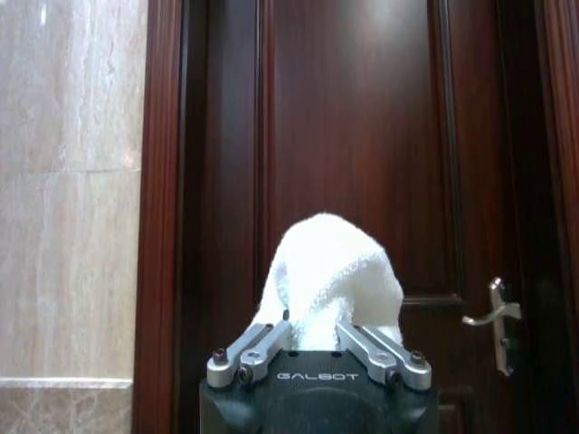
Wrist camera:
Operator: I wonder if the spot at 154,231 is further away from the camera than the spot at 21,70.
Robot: No.
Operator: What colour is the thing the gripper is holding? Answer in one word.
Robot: White
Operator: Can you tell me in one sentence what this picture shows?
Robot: A robot gripper holds a fluffy white cloth in front of a dark reddish-brown door with a metal handle, beside a beige stone-look wall.
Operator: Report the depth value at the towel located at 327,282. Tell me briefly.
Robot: Maybe 18.1 centimeters.
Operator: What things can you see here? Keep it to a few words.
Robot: Gripper, cloth, door, door handle, tiled wall
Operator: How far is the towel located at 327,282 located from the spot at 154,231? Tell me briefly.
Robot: Somewhere around 45.6 centimeters.
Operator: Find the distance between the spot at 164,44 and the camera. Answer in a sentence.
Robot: It's 58.0 centimeters away.
